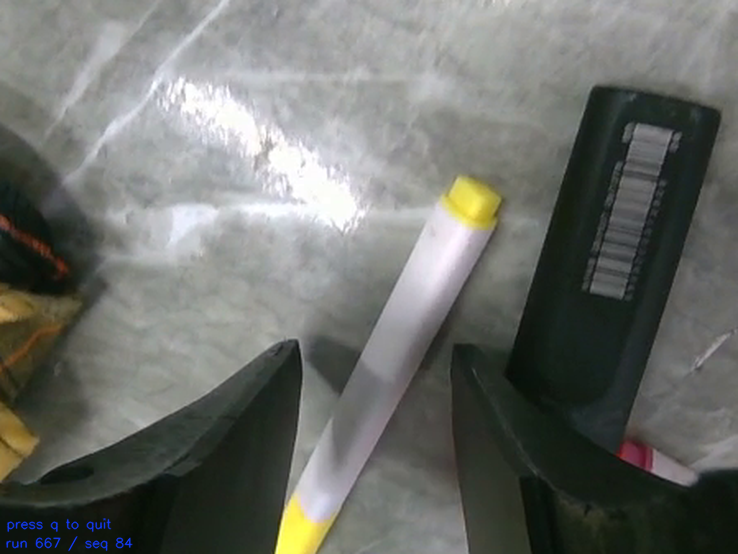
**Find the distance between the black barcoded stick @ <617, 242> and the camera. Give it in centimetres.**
I'd estimate 12.1 cm.

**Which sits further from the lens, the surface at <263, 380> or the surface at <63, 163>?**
The surface at <63, 163>, it's more distant.

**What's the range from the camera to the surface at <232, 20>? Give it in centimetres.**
About 13.7 cm.

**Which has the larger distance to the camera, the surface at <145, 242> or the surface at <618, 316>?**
The surface at <145, 242>, I'd say.

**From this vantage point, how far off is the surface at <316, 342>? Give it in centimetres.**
I'd say 15.8 cm.

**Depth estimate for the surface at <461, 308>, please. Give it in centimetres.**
Depth: 14.6 cm.

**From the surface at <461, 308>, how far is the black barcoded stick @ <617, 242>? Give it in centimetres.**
Around 3.9 cm.

